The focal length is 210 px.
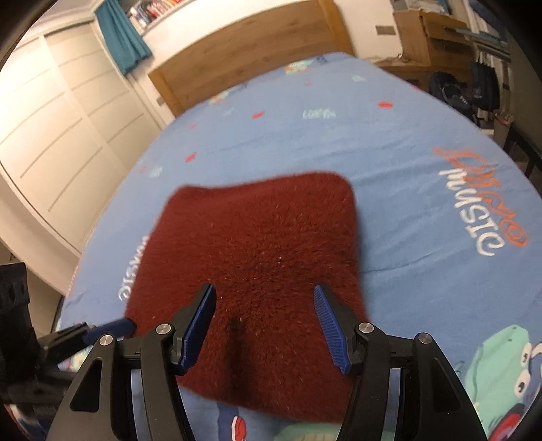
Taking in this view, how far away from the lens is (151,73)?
1.185 meters

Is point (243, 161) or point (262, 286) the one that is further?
point (243, 161)

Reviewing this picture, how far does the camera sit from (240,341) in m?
0.126

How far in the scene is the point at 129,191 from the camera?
0.653 meters

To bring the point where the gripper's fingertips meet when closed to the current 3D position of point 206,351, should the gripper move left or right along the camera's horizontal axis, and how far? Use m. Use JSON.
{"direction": "left", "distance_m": 0.044}

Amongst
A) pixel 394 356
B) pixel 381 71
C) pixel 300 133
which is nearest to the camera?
pixel 394 356

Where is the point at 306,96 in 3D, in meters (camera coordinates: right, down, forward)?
(0.122, -0.424, 0.556)

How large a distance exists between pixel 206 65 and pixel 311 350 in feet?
5.868

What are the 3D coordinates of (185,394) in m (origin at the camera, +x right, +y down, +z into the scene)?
(-0.084, 0.165, 0.152)

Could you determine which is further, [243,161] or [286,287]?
[243,161]

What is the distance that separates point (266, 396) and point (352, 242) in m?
0.127

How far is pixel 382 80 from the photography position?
50.4 cm

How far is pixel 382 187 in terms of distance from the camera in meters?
0.229

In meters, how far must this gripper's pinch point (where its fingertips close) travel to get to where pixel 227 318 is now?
0.041

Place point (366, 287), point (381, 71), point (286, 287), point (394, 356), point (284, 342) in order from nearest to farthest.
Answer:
point (394, 356)
point (284, 342)
point (286, 287)
point (366, 287)
point (381, 71)

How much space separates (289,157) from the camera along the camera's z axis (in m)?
0.344

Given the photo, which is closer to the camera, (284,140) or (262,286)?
(262,286)

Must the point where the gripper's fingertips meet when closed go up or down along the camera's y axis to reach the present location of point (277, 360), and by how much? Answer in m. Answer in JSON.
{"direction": "down", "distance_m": 0.045}

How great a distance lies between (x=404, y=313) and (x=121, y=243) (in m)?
0.540

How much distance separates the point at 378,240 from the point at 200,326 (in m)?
0.180

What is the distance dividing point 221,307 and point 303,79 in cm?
95.2

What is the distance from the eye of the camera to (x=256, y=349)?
0.121 metres

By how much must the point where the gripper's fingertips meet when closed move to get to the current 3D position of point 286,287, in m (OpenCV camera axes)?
(0.012, 0.002, 0.012)

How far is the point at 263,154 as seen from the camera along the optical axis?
38.8 cm

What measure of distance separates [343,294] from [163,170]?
0.643 meters

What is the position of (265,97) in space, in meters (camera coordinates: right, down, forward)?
(-0.012, -0.532, 0.714)

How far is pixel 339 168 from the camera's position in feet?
0.918
